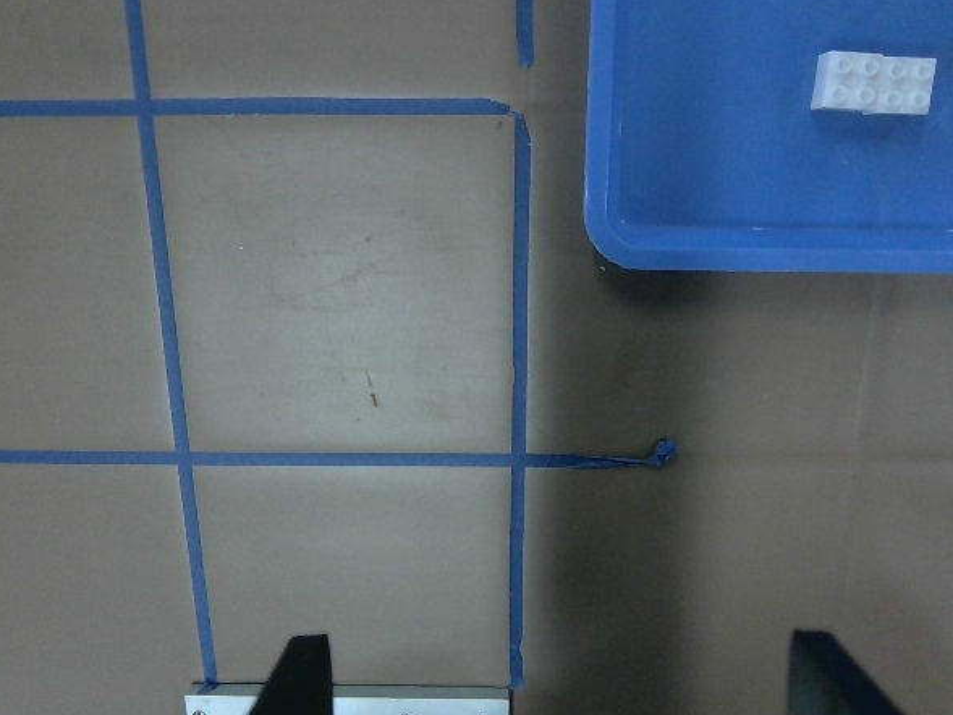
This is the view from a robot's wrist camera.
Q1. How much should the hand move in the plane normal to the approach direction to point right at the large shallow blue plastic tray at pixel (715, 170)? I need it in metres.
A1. Move the gripper 0.119 metres right and 0.149 metres up.

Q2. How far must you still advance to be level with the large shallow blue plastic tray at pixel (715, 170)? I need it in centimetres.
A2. 34.0 centimetres from the fingertips.

